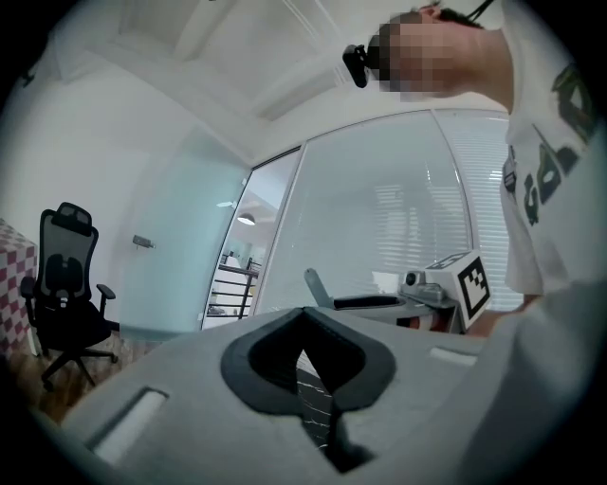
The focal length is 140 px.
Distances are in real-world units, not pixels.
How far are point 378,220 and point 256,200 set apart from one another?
219.5cm

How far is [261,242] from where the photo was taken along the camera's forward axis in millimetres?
2557

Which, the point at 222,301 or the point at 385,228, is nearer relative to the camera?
the point at 385,228

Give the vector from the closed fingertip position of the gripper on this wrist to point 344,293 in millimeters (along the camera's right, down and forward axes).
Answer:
(193, 201, 551)

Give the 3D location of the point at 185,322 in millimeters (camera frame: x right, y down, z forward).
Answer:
(-1421, 983, 1290)

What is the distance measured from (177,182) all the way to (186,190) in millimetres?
134

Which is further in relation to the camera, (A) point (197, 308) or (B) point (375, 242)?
(A) point (197, 308)

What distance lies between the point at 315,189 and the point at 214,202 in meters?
1.310

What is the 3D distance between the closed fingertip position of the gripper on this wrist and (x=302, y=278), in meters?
0.732

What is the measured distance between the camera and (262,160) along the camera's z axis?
1.738 metres

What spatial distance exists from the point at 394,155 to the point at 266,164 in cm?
152.4

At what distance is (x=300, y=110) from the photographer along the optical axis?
5.622ft

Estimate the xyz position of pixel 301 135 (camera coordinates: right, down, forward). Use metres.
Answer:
(-0.028, -1.164, 1.368)

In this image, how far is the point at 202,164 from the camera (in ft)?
4.477

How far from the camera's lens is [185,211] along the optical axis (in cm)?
129.1

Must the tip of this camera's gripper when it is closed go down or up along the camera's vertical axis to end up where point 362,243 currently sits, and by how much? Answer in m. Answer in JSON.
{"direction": "up", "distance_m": 0.040}

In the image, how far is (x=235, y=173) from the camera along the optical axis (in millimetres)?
1737

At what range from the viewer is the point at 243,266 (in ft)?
7.765

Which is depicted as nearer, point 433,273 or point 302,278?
point 433,273

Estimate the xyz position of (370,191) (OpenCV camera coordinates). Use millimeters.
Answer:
(376, -279, 740)

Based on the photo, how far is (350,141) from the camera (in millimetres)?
940

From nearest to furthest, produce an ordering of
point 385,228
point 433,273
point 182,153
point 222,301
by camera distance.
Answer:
point 433,273 → point 385,228 → point 182,153 → point 222,301

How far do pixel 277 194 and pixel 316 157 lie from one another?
1.198 meters

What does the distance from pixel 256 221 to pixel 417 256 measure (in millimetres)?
2505

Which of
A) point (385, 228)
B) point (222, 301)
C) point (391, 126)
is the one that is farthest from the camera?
point (222, 301)

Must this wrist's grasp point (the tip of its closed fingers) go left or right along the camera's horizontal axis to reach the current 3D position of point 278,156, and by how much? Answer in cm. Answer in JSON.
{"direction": "left", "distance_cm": 31.2}

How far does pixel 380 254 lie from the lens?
621mm
